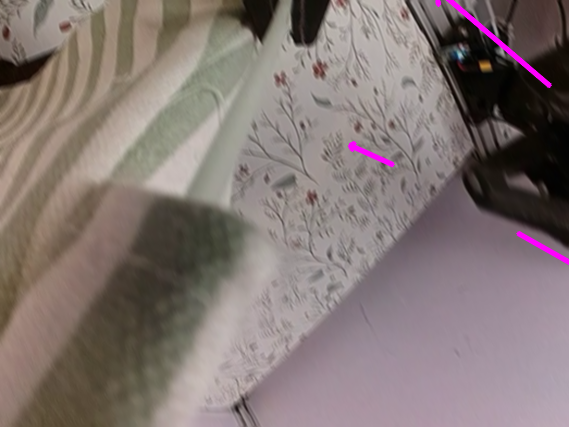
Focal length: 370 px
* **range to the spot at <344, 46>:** 36.1 cm
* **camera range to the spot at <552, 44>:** 53.8 cm
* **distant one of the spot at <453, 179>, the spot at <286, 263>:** The spot at <453, 179>
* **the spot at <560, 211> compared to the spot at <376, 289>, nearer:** The spot at <560, 211>
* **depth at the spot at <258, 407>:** 74.9 cm
